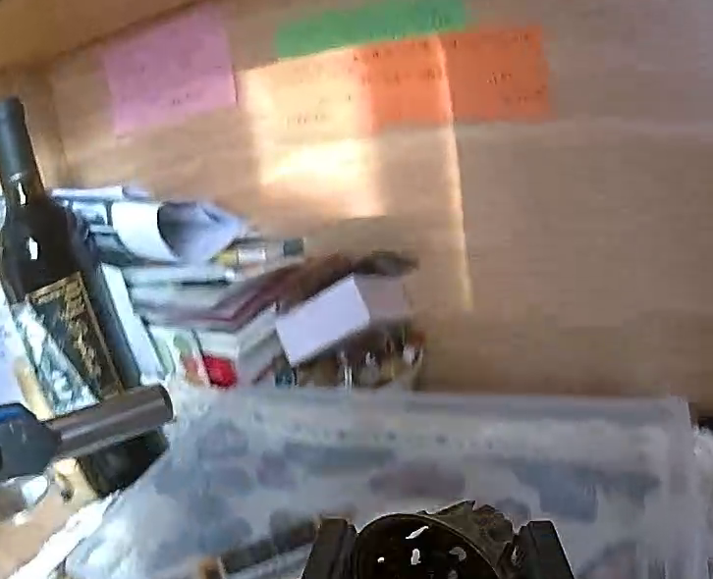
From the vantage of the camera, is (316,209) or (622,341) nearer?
(622,341)

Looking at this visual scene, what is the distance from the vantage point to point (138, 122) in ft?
1.677

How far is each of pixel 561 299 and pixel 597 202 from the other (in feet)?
0.243

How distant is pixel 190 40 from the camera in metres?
0.456

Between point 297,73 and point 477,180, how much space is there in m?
0.155

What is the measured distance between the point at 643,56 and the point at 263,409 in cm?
33.5

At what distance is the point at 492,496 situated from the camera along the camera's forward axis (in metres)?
0.325

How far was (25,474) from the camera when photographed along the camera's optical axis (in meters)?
0.162

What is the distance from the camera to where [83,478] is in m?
0.440

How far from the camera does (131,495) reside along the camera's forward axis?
1.247ft

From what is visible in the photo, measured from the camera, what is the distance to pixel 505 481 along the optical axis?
0.333 m

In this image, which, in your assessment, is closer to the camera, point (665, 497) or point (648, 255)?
point (665, 497)

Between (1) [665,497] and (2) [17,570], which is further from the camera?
(2) [17,570]

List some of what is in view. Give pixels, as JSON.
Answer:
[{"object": "clear plastic bin", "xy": [449, 450]}]

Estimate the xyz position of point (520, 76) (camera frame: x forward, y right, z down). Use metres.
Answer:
(0.362, 0.099, -0.139)

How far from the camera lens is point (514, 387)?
439mm

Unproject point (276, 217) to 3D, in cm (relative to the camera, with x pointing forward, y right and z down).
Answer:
(48.5, -6.4, -5.9)

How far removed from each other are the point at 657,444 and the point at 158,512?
31.9 cm
